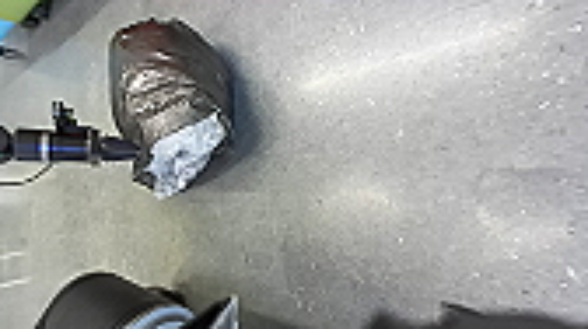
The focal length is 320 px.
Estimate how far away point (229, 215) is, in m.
0.691
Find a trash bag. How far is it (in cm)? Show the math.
Pixel: (176, 75)
Opposite edges: (118, 120), (228, 84)
Span in the image = √((228 − 118)² + (120 − 84)²) = 116 px
True span ≈ 21.5 cm
Distance = focal length × true span ÷ span in the image = 320 × 21.5 ÷ 116 = 59.3 cm
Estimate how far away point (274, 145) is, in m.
0.623
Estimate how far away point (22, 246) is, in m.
1.509
